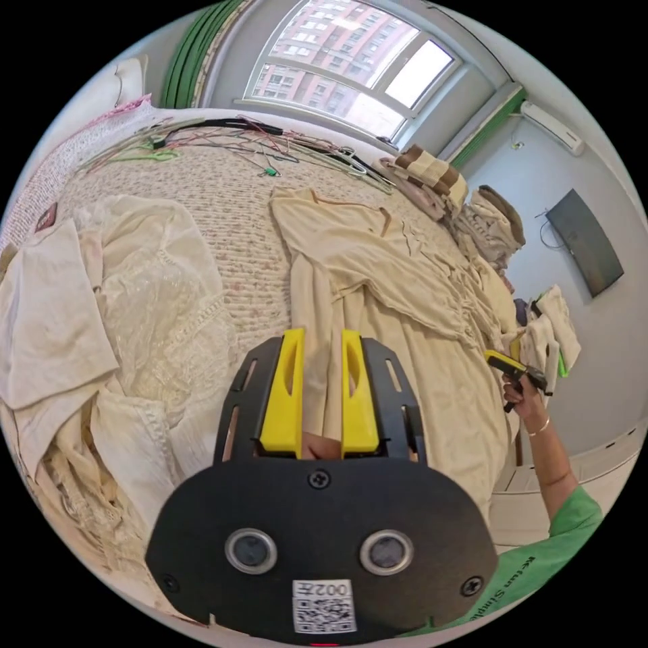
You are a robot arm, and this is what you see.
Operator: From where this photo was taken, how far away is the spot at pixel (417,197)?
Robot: Around 62.5 cm
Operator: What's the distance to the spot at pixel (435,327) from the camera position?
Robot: Around 32.7 cm
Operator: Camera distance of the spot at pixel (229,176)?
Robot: Around 29.8 cm
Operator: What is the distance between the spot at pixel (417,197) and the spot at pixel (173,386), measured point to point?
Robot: Around 92.6 cm
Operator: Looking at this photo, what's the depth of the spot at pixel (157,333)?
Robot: Around 11.9 cm
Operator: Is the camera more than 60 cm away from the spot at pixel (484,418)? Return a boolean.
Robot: False
